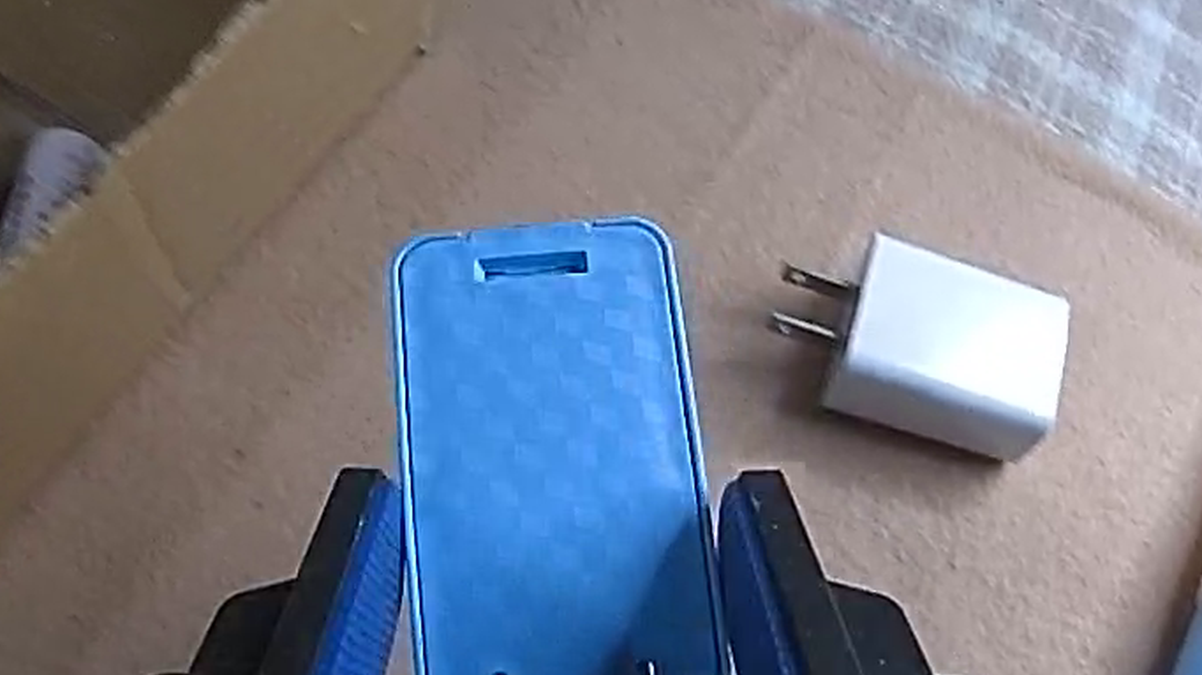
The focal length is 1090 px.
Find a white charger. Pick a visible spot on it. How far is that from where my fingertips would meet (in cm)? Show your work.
Where the fingertips would meet: pixel (566, 518), depth ≈ 12.9 cm
White charger: pixel (949, 351), depth ≈ 21.0 cm
Forward = object depth − fingertip depth = 21.0 − 12.9 = 8.1 cm
Right of the fingertips ≈ 7.9 cm
Down from the fingertips ≈ -1.0 cm
Total distance = √(forward² + right² + down²) = √(8.1² + 7.9² + (-1.0)²) = 11.4 cm
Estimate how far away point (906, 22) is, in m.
0.292
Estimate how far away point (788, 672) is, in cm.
8.0
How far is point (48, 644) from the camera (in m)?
0.193
